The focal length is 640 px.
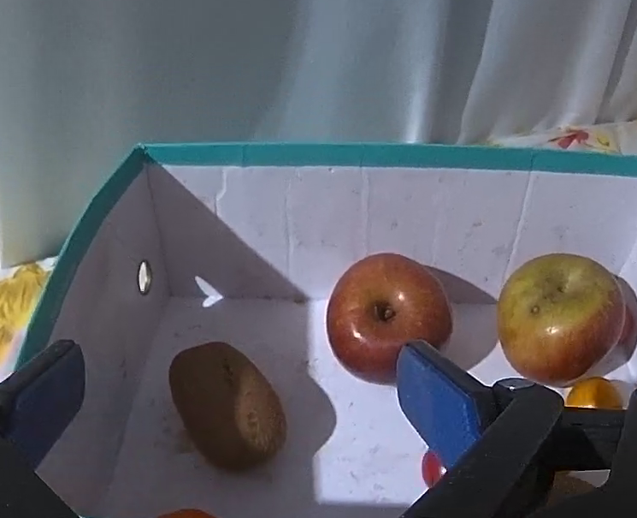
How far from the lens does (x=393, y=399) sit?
0.33m

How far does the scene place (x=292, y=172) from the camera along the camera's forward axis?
0.32 meters

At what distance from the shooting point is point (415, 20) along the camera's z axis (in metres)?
0.40

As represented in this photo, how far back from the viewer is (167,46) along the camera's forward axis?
35.1cm

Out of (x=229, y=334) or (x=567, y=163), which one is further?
(x=229, y=334)

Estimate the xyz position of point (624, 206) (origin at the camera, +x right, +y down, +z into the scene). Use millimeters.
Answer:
(173, -25, 329)

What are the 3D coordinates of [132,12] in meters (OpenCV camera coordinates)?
(-0.101, -0.136, 0.324)

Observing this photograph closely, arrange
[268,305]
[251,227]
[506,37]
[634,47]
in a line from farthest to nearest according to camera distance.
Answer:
[634,47]
[506,37]
[268,305]
[251,227]

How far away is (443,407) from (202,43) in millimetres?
302

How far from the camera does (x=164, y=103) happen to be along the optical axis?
377mm

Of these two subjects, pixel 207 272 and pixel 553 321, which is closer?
pixel 553 321

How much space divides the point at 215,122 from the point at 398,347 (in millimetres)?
195

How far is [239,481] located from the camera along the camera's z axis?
0.956ft

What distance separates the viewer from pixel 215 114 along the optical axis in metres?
0.40

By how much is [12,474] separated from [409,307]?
25.2cm

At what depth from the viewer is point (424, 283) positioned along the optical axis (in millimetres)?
316

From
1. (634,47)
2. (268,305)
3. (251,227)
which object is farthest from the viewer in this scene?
(634,47)

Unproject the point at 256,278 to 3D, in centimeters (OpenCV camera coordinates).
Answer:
(-3.6, 1.2, 37.4)

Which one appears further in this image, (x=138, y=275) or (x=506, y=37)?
(x=506, y=37)

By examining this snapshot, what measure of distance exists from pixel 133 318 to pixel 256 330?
0.240 ft

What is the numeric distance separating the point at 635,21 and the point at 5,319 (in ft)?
1.75

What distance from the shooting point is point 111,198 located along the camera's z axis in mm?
292

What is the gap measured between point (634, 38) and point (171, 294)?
0.43 m
